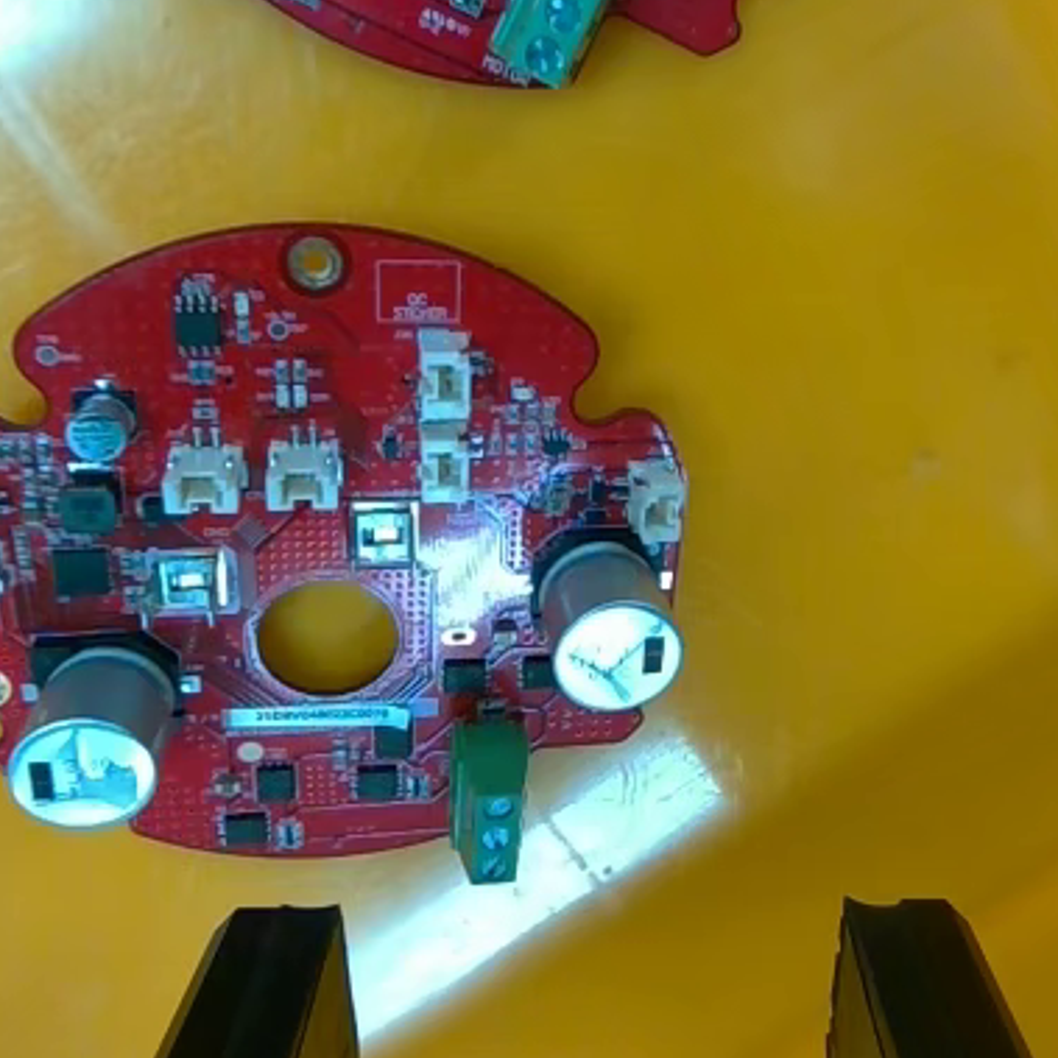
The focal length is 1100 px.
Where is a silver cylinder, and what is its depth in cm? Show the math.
Pixel: (99, 735)
Edge pixels: (35, 711), (157, 768)
Size in pixels = sqrt((157 - 35)^2 + (768 - 711)^2) = 135 px
Actual size: about 1.6 cm
Distance = focal length * actual size / size in pixels = 1100 * 1.6 / 135 = 13.0 cm
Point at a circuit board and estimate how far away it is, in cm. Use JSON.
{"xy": [188, 442], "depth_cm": 12.8}
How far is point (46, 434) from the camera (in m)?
0.12
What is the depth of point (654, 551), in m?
0.14
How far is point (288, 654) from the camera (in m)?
0.15
